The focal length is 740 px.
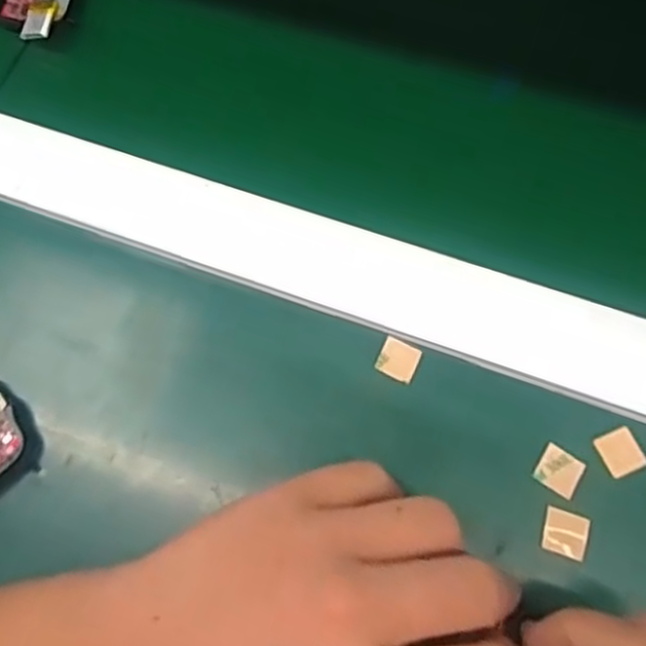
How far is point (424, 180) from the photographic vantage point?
0.74m

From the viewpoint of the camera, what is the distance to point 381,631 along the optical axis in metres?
0.23

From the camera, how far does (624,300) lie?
0.69 metres

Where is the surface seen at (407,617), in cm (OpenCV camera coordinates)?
(2.3, 7.9, 23.3)

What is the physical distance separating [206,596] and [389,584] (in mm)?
55

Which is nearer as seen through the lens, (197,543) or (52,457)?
(197,543)

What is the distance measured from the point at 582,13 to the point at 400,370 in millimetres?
920

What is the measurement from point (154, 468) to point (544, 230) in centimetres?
51.3

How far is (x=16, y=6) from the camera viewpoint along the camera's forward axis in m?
0.36

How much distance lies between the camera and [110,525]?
0.31m

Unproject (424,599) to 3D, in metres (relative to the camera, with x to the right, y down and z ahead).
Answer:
(0.029, 0.077, 0.239)

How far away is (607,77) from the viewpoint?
41.48 inches

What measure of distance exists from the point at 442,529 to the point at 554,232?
51.4cm

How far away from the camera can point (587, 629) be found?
25.7 centimetres

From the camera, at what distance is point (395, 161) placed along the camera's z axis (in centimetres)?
73.7

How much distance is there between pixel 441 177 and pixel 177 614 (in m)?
0.57

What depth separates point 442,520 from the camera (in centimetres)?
26.1

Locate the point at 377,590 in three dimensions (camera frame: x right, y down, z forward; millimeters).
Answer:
(15, 73, 233)

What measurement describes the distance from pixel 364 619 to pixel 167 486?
0.372ft
